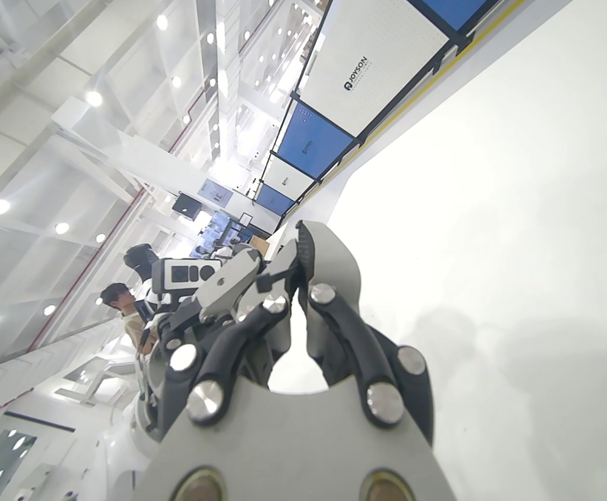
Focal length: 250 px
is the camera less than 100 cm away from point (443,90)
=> No.
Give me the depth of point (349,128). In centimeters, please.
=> Somewhere near 276.6 cm.
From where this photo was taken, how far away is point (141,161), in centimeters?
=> Looks like 423.0 cm.
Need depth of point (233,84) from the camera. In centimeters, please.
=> Roughly 548.4 cm from the viewpoint.
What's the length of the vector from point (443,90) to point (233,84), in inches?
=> Straight line: 216.2 in.
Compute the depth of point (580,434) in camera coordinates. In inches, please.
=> About 4.5 in from the camera.
